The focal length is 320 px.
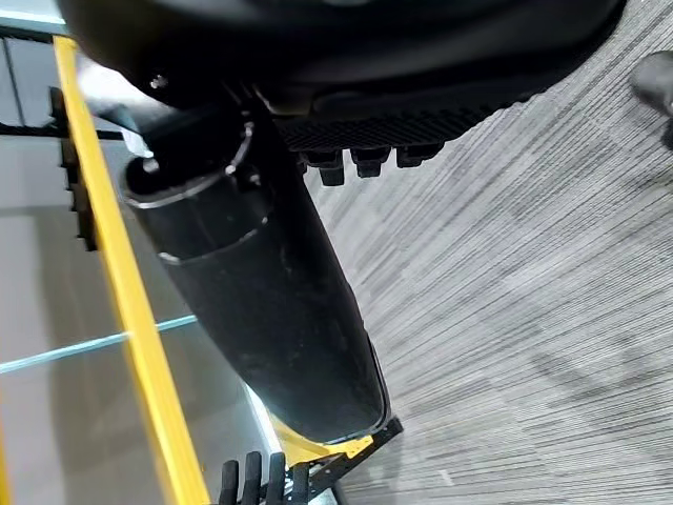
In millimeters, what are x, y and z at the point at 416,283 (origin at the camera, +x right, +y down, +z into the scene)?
(209, 56, 819)

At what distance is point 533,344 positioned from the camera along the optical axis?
0.63 metres

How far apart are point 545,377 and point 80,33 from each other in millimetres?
776

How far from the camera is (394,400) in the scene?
3.149ft

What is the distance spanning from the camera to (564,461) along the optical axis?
24.55 inches

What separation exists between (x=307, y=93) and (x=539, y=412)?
2.612 feet

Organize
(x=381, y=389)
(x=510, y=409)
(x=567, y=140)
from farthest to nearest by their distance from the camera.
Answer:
(x=510, y=409) → (x=567, y=140) → (x=381, y=389)

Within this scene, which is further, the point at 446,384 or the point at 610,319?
the point at 446,384

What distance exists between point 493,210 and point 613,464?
503 mm

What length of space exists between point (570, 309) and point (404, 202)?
0.41 metres

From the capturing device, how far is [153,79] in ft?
0.15

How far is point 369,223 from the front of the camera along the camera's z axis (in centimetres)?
91.2

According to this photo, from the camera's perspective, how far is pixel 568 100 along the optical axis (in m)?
0.52

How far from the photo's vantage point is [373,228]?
900 mm

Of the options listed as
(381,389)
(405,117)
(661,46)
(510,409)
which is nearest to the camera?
(405,117)

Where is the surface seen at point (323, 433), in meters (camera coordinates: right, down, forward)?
(-0.004, 0.057, 0.105)

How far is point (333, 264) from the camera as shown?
0.08 meters

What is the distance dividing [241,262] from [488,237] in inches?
26.94

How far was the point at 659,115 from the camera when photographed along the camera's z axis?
43.9 cm

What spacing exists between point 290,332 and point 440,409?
0.89 metres

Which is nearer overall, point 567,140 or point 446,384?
point 567,140

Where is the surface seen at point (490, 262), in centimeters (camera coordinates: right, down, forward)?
(32.2, 0.2, 66.4)
